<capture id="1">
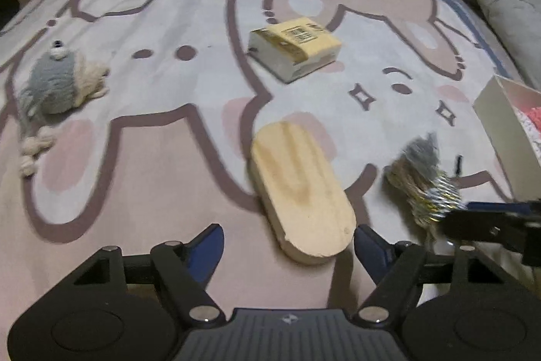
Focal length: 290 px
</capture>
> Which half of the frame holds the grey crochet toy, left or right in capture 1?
left
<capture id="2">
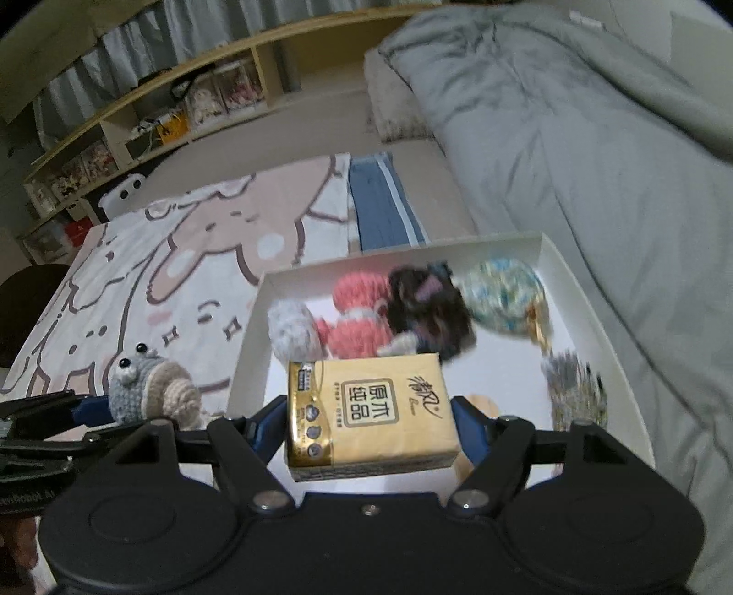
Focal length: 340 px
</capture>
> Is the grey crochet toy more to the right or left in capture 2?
left
